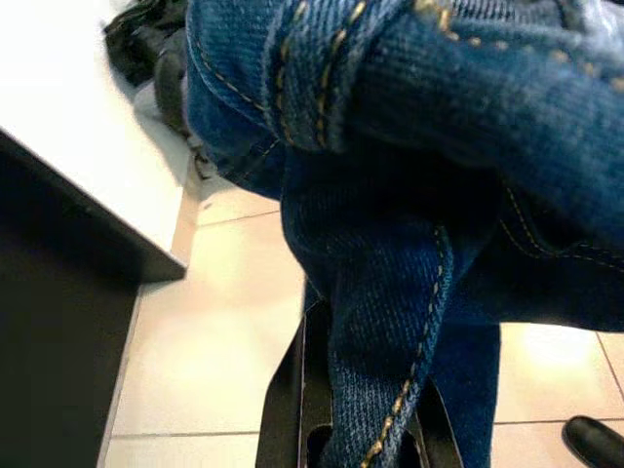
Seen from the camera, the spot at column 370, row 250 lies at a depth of 0.067 metres.
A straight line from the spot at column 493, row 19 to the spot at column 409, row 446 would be 0.068 metres long.
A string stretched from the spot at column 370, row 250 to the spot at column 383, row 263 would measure 0.004 metres.
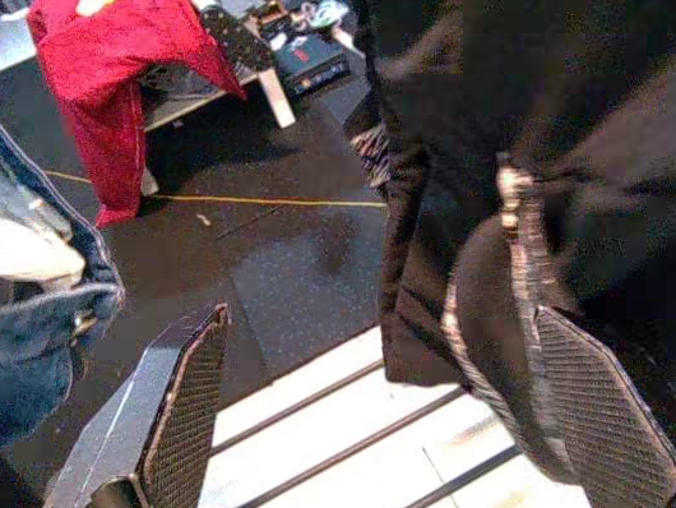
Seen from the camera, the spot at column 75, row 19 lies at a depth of 1.189 metres.
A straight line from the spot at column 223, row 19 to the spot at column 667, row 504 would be 1.153 metres long.
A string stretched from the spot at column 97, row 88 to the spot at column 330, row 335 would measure 0.736 metres.
